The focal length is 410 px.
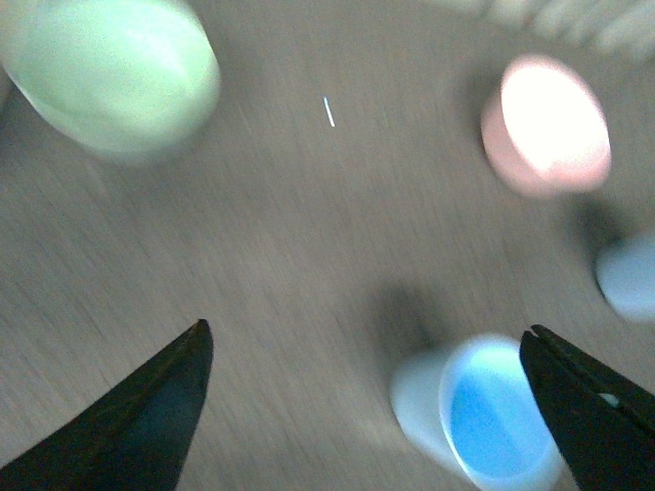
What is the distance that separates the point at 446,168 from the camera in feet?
1.23

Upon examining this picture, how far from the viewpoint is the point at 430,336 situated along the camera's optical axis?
31.4cm

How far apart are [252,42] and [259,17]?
30 mm

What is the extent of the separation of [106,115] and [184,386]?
24.6 centimetres

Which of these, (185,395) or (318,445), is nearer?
(185,395)

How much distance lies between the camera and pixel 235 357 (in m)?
0.27

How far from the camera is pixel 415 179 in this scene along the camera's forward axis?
359 millimetres

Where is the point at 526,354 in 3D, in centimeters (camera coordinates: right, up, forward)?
(4.9, -2.6, 10.0)

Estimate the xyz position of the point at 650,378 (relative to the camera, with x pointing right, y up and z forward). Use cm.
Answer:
(29.1, -11.5, 36.4)

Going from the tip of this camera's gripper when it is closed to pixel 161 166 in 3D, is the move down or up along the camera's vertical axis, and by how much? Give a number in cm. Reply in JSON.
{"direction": "up", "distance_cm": 8.2}

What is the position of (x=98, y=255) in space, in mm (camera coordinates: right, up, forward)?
(-147, -3, 261)

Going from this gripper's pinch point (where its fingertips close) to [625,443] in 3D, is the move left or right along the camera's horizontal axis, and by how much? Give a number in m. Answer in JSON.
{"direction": "right", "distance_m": 0.043}

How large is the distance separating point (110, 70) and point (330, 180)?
0.18m

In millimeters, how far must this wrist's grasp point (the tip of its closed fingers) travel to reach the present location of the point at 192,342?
40

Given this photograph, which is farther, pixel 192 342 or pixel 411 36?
pixel 411 36

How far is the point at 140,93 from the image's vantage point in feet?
0.97

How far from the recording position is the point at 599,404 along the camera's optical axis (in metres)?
0.08

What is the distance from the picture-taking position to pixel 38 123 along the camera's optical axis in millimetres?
274

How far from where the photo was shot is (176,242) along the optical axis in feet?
0.91

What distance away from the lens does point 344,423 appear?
0.27m

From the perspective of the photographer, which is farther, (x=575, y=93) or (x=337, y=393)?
(x=575, y=93)

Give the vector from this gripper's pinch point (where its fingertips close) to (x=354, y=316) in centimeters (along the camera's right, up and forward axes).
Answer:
(1.1, -2.7, 19.9)

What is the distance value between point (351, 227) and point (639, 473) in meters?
0.26

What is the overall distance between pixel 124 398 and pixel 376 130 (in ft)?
1.08

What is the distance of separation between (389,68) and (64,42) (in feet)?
0.88

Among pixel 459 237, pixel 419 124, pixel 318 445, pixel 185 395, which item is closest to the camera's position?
pixel 185 395

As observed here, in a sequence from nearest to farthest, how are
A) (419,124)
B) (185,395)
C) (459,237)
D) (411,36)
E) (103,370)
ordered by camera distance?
1. (185,395)
2. (103,370)
3. (459,237)
4. (419,124)
5. (411,36)
